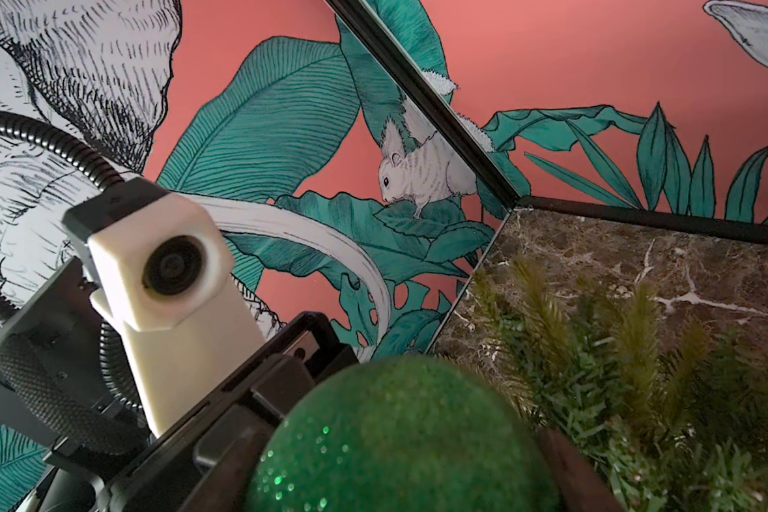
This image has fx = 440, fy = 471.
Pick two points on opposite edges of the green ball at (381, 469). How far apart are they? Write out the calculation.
Physical size ≈ 4.9 cm
Edge pixels: (256, 469), (548, 469)
Apparent size = 548 − 256 = 292 px
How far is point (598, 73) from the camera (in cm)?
52.3
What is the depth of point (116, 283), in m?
0.117
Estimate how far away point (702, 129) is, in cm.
49.1
